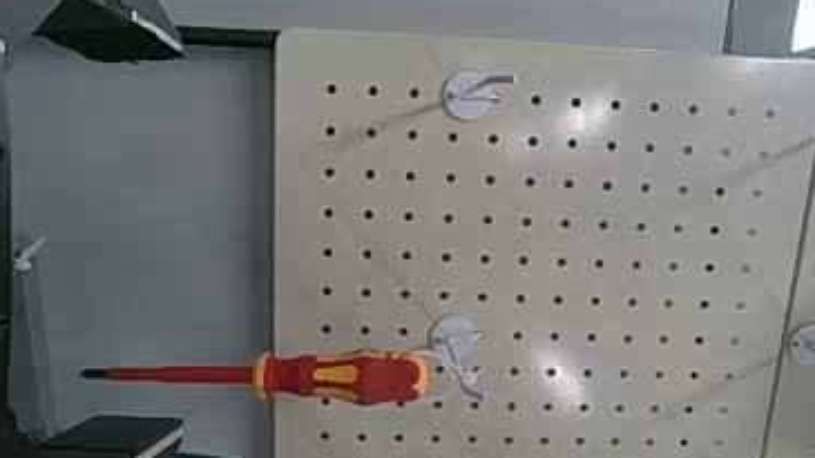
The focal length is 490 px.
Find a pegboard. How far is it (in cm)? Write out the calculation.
Location: (581, 220)
Edge pixels: (278, 268), (789, 278)
Size in pixels = √((789 - 278)² + (278 - 268)²) = 511 px
Physical size ≈ 39.2 cm
Distance = focal length · physical size / size in pixels = 490 · 39.2 / 511 = 37.6 cm
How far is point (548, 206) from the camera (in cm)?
35.6
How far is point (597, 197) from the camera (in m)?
0.356
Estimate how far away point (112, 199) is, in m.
0.372
